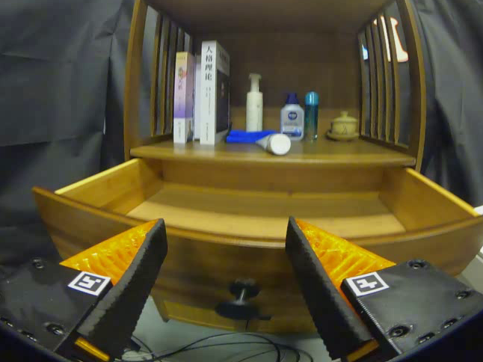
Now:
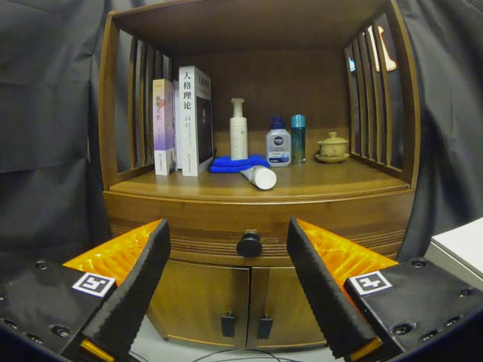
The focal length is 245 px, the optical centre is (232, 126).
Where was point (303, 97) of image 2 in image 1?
[317, 77]
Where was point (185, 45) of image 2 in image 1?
[205, 24]
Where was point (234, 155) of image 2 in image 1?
[249, 128]
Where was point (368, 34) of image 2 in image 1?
[381, 22]
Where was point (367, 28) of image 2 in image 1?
[379, 17]
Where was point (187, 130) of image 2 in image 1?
[207, 100]
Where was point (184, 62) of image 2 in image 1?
[205, 38]
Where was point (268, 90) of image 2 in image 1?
[285, 69]
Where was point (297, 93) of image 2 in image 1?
[312, 73]
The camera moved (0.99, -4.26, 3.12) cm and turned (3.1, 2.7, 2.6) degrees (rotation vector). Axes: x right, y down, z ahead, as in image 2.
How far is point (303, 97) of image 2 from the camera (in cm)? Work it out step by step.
Match in image 1: (317, 77)
Lens distortion: too large to triangulate
Depth: about 68.3 cm
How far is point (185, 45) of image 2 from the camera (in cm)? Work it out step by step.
Match in image 1: (205, 24)
Lens distortion: too large to triangulate
Depth: about 63.4 cm
